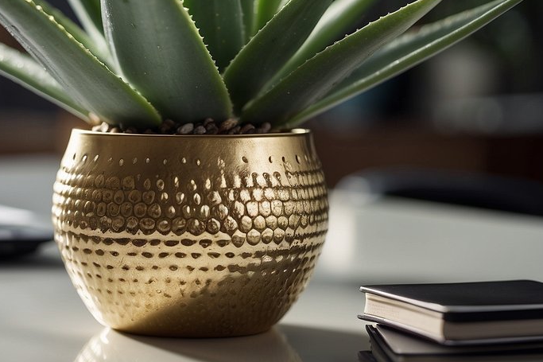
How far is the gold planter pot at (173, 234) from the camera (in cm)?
56.2
